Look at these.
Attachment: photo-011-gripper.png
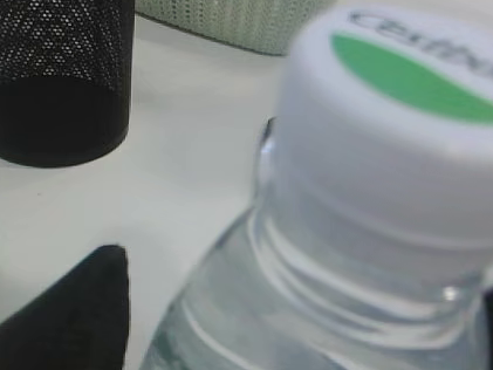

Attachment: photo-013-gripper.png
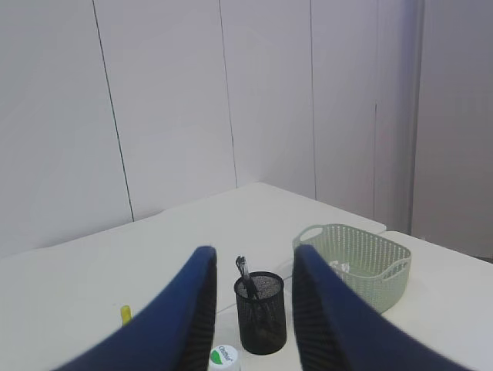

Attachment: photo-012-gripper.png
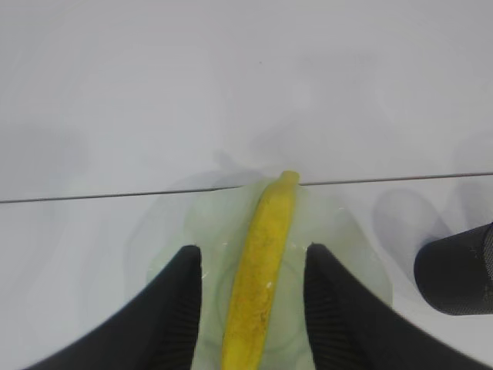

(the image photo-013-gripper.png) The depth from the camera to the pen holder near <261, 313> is 0.60 m.
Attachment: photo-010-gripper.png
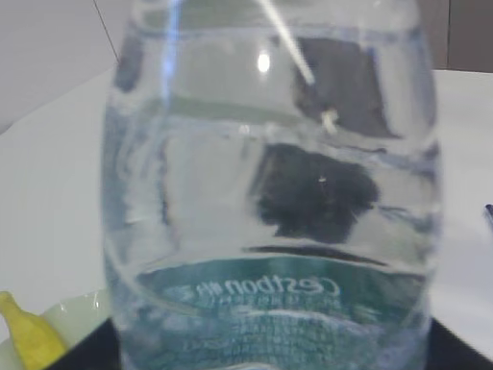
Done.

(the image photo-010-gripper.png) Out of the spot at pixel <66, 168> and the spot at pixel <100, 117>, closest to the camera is the spot at pixel <66, 168>.
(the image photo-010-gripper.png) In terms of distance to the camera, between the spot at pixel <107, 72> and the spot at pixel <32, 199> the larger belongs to the spot at pixel <107, 72>.
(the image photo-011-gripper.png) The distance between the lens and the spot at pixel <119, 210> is 0.28 m.
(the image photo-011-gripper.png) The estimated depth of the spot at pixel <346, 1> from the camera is 0.54 m.
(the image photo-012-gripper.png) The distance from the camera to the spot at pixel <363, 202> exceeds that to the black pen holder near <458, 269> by 0.08 m.
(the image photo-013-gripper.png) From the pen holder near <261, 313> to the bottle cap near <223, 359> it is 0.23 m.
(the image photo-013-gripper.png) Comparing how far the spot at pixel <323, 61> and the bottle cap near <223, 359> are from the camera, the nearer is the bottle cap near <223, 359>.
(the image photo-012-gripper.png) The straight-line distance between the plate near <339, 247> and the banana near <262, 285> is 0.09 m.
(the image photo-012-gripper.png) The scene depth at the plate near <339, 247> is 0.38 m.
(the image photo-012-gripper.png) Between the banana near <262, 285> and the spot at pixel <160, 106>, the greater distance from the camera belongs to the spot at pixel <160, 106>.
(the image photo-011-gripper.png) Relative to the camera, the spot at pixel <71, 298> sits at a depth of 0.10 m.
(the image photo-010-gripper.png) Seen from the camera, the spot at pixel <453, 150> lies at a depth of 0.60 m.
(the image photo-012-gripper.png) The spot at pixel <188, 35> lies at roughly 0.47 m from the camera.
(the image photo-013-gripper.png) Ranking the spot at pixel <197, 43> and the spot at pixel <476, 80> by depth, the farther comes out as the spot at pixel <476, 80>.
